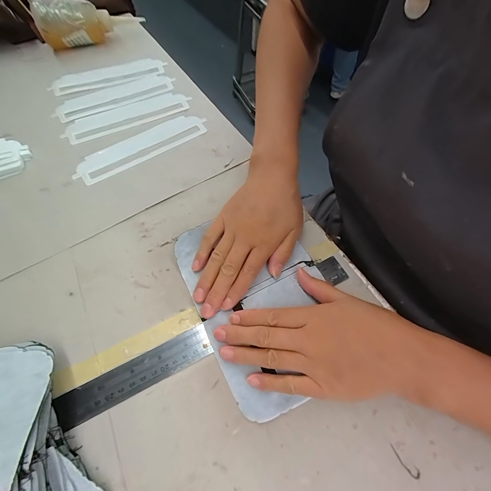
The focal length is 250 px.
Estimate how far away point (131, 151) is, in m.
0.35
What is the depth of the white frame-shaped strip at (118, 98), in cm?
40.7
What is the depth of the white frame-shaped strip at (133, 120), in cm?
38.4
